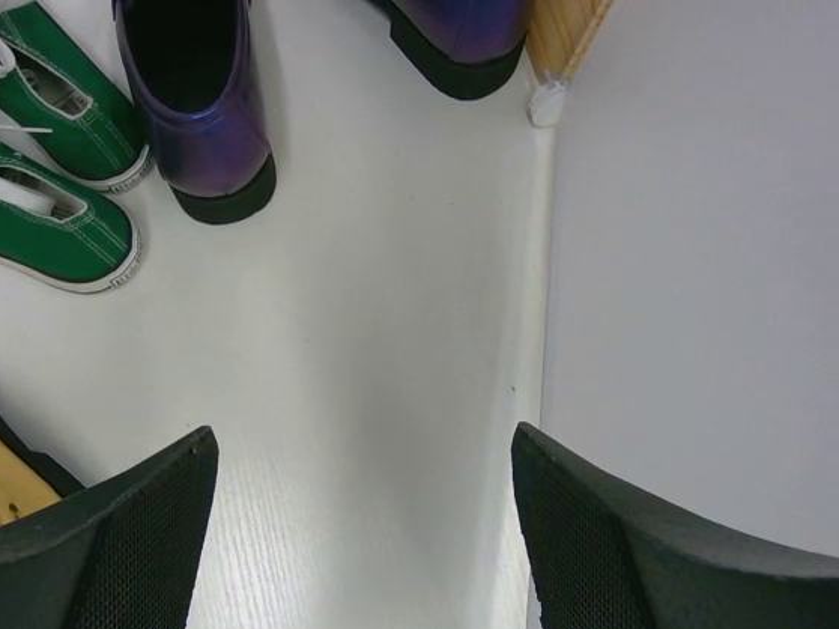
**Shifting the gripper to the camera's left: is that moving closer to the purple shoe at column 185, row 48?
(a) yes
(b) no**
(a)

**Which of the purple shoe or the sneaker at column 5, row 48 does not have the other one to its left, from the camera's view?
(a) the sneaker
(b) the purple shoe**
(a)

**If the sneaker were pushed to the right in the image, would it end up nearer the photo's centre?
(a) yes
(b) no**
(a)

